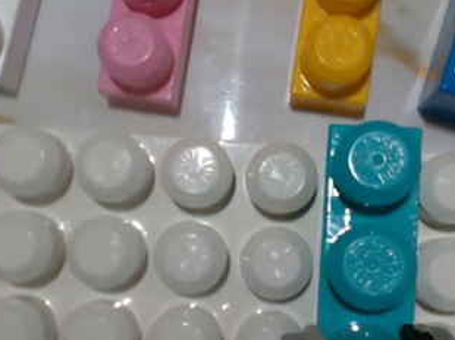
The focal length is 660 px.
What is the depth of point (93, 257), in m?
0.21
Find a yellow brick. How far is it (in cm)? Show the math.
Location: (338, 30)
Opposite edges: (303, 11), (377, 22)
Size in pixels = sqrt((377 - 303)^2 + (22 - 11)^2) = 75 px
Physical size: about 3.0 cm
Distance from the camera = focal length * physical size / size in pixels = 660 * 3.0 / 75 = 26.4 cm
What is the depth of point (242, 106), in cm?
28.4
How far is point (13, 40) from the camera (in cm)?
27.3
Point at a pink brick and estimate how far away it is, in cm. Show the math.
Location: (146, 35)
Opposite edges: (112, 8), (193, 21)
Size in pixels = sqrt((193 - 112)^2 + (21 - 8)^2) = 82 px
Physical size: about 3.3 cm
Distance from the camera = focal length * physical size / size in pixels = 660 * 3.3 / 82 = 26.6 cm
